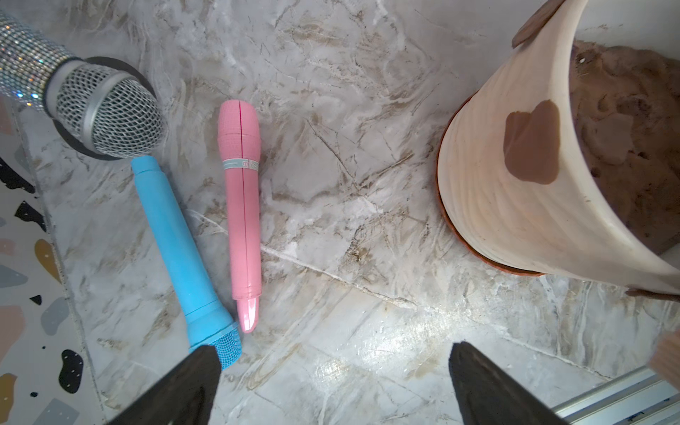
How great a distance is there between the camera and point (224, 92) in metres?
0.295

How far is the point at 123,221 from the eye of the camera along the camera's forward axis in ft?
0.927

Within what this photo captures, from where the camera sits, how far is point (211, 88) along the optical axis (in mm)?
295

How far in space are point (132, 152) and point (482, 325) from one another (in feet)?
1.234

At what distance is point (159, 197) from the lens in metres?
0.258

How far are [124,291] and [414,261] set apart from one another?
1.130ft

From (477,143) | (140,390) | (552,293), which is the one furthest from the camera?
(552,293)

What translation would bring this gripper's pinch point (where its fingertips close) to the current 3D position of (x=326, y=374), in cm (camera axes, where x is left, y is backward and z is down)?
(1.1, -18.4, 11.8)

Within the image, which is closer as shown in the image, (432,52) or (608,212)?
(608,212)

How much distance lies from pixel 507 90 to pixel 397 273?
0.643 ft

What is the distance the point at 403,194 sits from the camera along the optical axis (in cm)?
29.5

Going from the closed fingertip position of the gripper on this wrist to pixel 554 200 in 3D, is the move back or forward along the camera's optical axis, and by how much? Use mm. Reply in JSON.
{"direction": "forward", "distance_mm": 41}

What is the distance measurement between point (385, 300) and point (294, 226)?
0.453 feet

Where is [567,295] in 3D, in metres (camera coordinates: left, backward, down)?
(-0.287, -0.294, 0.086)

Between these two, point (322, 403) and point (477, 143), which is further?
point (322, 403)

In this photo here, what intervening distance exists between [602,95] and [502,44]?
16.8 centimetres

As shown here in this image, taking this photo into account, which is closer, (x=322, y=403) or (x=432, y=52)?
(x=322, y=403)

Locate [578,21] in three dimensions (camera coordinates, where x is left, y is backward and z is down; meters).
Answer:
(-0.130, -0.127, -0.100)

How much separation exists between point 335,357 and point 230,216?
0.635ft

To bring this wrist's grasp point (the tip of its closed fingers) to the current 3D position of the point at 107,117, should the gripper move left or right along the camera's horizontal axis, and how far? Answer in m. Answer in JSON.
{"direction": "left", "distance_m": 0.132}

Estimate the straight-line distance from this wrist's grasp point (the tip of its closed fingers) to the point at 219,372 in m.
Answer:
0.048

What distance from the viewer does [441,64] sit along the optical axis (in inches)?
12.06

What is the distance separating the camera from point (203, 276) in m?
0.257

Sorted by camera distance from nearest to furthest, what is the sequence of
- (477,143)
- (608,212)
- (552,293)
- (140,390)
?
(608,212) → (477,143) → (140,390) → (552,293)

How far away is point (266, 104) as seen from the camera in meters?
0.296

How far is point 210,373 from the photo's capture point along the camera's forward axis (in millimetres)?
88

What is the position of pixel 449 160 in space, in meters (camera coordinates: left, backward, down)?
(-0.118, -0.246, -0.059)
